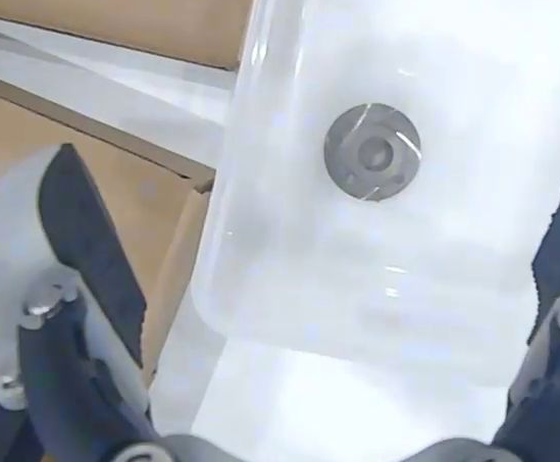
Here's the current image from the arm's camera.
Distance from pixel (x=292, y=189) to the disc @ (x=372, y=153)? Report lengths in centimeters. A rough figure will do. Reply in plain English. The segment joining the disc @ (x=372, y=153) and pixel (x=292, y=189) has a length of 5 cm.
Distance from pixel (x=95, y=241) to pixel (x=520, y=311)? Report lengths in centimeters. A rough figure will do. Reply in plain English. The segment joining pixel (x=520, y=311) and pixel (x=95, y=241) has a length of 27 cm.
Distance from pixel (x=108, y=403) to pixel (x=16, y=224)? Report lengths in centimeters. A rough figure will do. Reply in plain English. The segment joining pixel (x=16, y=224) and pixel (x=108, y=403) has a length of 4 cm.
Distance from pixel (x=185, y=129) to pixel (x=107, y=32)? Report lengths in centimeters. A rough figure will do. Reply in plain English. The segment joining pixel (x=107, y=32) and pixel (x=185, y=129) has a length of 7 cm.
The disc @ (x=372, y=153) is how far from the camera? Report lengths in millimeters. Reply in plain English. From the lens, the disc @ (x=372, y=153) is about 264 mm away.
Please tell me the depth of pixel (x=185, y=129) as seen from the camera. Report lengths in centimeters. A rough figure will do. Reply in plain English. From the lens, pixel (x=185, y=129) is about 28 cm away.
